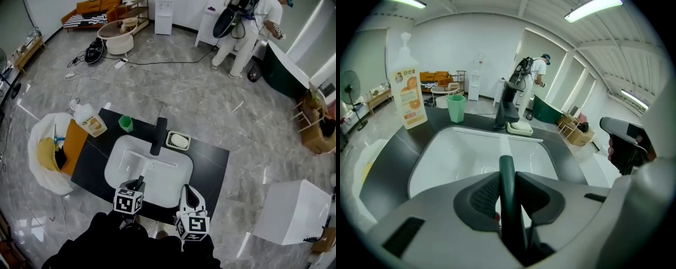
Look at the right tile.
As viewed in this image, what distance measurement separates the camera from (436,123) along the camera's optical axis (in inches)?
10.01

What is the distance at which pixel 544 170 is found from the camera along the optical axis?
0.266 m

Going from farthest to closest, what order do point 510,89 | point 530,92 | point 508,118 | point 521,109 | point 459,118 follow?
point 521,109 → point 530,92 → point 459,118 → point 510,89 → point 508,118

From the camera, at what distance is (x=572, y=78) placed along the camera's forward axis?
2210 millimetres

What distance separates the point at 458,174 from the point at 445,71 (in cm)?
335.5

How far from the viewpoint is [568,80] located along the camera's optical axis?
7.549 ft

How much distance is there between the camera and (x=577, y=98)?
9.148 feet

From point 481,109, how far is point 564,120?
114.46 inches

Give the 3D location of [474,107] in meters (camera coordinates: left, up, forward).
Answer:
(0.879, 0.701, 2.040)

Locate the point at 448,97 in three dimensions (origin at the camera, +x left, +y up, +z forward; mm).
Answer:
(213, 129, 242)

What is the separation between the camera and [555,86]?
8.175 feet

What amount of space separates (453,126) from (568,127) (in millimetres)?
2816

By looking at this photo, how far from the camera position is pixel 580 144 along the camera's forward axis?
2267mm

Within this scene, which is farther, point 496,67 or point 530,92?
point 496,67

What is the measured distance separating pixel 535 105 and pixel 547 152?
8.302 feet

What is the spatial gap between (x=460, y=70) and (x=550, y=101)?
347.5 centimetres

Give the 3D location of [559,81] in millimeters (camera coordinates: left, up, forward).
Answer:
(-1949, 1916, 2352)

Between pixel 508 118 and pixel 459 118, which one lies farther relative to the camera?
pixel 459 118

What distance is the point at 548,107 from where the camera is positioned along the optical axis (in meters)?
2.302

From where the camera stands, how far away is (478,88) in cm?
213.9

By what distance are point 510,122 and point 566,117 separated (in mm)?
3263

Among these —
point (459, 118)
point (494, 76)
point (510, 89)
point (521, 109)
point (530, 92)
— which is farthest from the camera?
point (494, 76)

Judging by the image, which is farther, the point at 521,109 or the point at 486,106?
the point at 486,106
